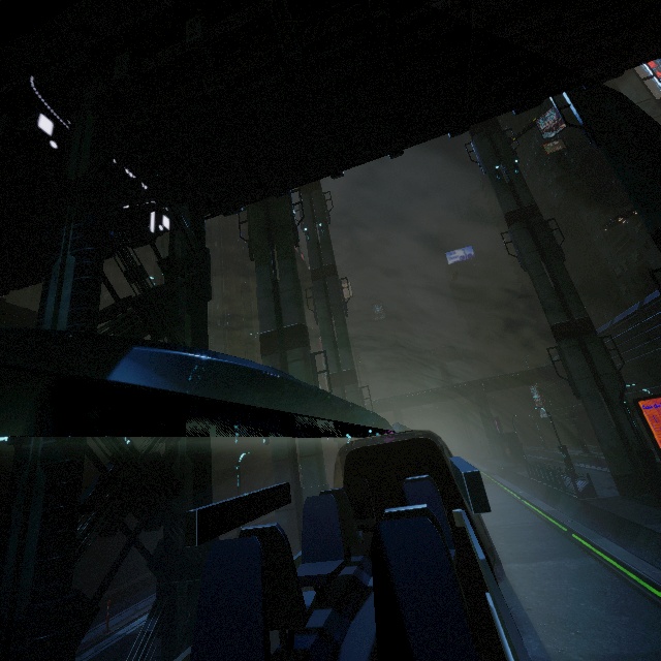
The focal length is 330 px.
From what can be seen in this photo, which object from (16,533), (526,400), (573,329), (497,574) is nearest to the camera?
(16,533)

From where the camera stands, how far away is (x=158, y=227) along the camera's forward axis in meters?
8.27

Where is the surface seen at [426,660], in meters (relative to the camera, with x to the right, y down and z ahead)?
(0.50, 1.74, 1.75)

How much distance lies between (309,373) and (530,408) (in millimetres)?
75942

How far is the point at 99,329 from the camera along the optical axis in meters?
5.70

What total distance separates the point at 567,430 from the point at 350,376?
5158 cm

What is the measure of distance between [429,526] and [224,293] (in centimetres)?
5596

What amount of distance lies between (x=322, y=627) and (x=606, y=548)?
15672 mm

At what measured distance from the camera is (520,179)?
24.9 metres

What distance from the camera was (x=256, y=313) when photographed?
215 ft

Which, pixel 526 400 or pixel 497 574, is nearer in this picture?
pixel 497 574

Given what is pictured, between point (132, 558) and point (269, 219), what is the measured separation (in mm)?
20119

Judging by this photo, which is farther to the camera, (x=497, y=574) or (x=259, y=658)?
(x=497, y=574)

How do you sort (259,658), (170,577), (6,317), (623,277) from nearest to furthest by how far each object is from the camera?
1. (259,658)
2. (170,577)
3. (6,317)
4. (623,277)

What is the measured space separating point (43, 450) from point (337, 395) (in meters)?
20.6

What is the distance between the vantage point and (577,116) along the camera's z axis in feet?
45.8

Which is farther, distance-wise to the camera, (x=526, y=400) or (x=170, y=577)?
(x=526, y=400)

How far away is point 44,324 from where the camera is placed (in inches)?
184

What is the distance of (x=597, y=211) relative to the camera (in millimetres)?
56812

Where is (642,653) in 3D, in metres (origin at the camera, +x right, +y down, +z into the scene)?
(7.75, 8.01, 8.20)

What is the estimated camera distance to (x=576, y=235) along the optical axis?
2517 inches

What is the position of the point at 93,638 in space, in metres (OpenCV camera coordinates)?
(-8.22, 10.69, 11.46)

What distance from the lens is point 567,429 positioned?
55562 millimetres
